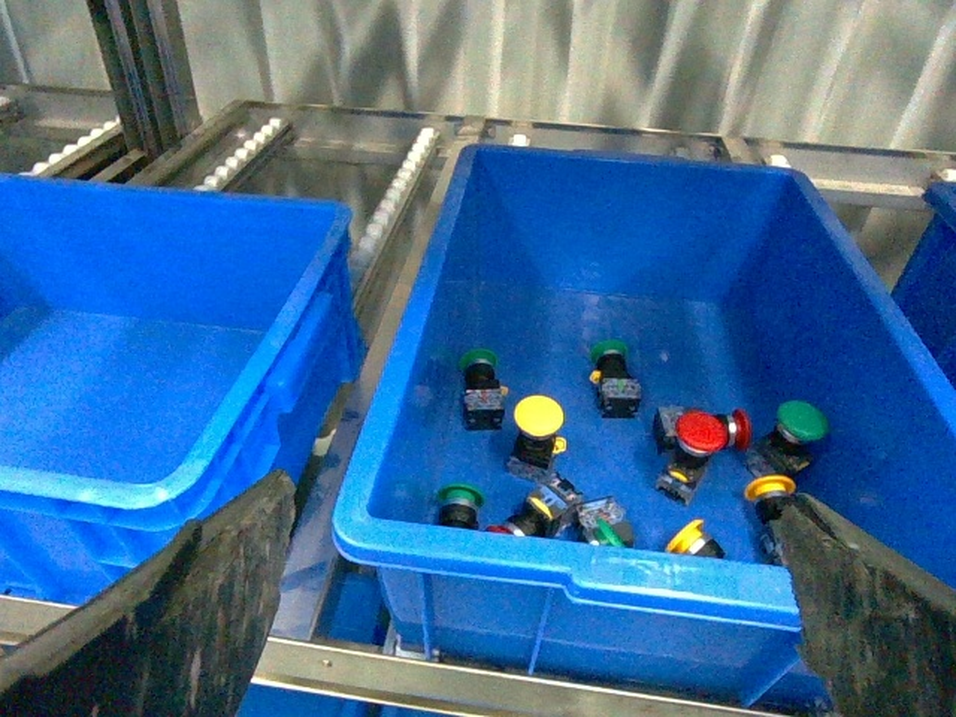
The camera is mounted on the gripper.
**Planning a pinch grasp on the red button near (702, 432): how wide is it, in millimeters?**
42 millimeters.

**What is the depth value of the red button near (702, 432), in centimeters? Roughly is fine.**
49 centimeters.

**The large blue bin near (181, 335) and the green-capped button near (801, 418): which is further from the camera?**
The large blue bin.

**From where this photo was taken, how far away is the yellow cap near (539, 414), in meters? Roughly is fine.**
0.50 meters.

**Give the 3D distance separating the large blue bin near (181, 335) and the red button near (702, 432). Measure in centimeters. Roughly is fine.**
54 centimeters.

